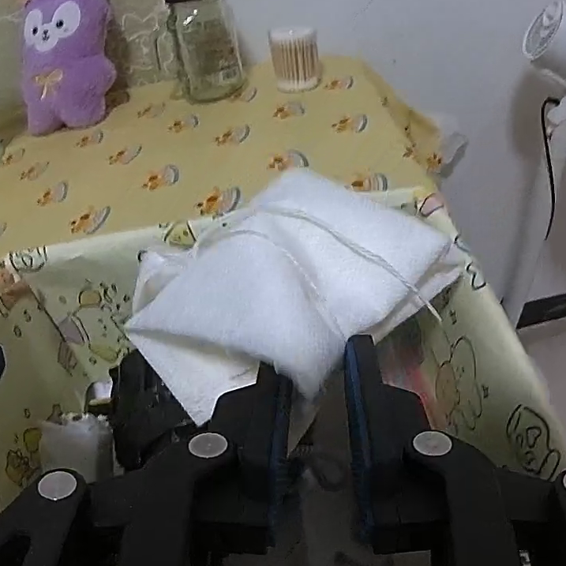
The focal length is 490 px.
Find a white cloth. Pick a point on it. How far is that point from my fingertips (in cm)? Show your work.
Where the fingertips would meet: at (319, 363), depth ≈ 12.9 cm
White cloth: at (277, 289), depth ≈ 10.8 cm
Ahead = object depth - fingertip depth = 10.8 - 12.9 = -2.1 cm
Right of the fingertips ≈ -1.0 cm
Down from the fingertips ≈ -2.3 cm
Total distance = √(ahead² + right² + down²) = √((-2.1)² + (-1.0)² + (-2.3)²) = 3.3 cm
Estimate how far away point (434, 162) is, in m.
0.739
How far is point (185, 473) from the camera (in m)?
0.071
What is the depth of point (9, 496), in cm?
13.6
